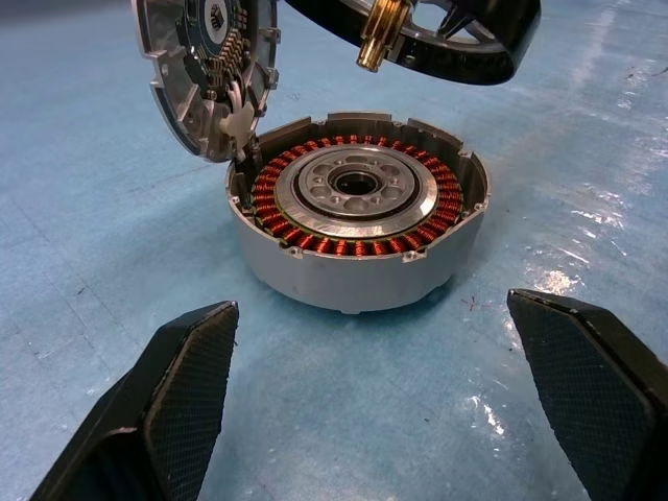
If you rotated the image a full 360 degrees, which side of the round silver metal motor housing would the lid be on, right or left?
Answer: left
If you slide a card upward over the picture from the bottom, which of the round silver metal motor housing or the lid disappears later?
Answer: the lid
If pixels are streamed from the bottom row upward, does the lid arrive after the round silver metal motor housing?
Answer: yes
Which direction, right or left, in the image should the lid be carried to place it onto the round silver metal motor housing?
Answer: right
